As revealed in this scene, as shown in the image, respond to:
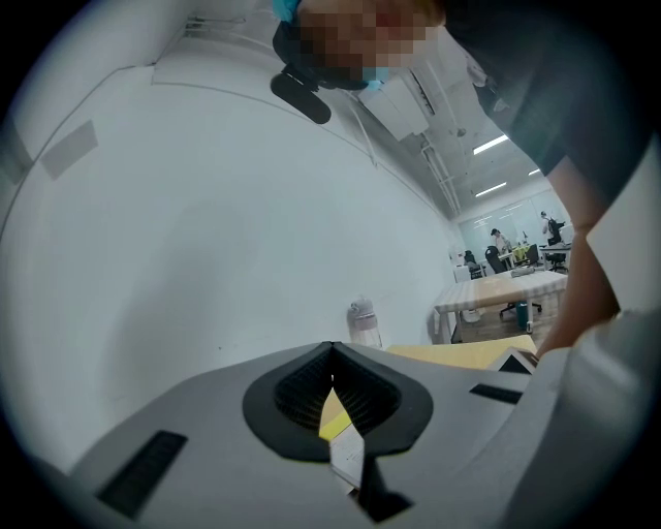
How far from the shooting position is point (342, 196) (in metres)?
0.792

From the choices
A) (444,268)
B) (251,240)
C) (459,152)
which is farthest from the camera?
(459,152)

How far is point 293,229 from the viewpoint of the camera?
1.783 feet

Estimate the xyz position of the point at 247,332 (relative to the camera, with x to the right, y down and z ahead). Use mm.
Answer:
(-222, 178, 363)

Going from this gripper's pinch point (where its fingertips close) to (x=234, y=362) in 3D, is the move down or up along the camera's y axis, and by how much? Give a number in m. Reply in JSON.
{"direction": "down", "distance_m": 0.193}

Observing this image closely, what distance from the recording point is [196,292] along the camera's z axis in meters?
0.309

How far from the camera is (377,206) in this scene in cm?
103.4

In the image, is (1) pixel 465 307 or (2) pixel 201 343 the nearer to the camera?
(2) pixel 201 343

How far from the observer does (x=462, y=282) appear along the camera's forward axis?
1598 mm

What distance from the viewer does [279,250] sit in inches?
19.19

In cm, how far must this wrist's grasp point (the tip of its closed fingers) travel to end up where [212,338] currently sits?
37.7

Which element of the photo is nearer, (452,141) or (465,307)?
(465,307)

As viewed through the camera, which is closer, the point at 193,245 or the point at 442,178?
the point at 193,245

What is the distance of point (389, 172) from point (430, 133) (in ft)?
6.744

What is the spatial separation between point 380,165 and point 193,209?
1.616 metres

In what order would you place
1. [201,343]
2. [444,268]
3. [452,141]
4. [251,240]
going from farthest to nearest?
[452,141], [444,268], [251,240], [201,343]

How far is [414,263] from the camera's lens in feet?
3.939

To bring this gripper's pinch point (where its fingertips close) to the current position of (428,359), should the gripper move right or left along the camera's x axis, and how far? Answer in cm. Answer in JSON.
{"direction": "right", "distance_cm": 36.1}

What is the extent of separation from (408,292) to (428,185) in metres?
3.842

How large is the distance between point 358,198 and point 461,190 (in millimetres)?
5573

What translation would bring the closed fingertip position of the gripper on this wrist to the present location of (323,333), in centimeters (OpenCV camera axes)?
(-3.5, 18.1, 39.7)

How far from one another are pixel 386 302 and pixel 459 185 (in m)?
5.488

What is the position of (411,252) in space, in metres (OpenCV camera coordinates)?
(0.672, -0.103, 1.222)

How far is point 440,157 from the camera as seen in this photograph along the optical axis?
2150 millimetres

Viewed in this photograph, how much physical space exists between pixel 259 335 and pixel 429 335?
4.194 feet

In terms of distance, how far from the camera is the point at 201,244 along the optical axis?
1.122ft

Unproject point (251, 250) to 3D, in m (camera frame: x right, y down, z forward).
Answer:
(-0.236, -0.042, 0.429)
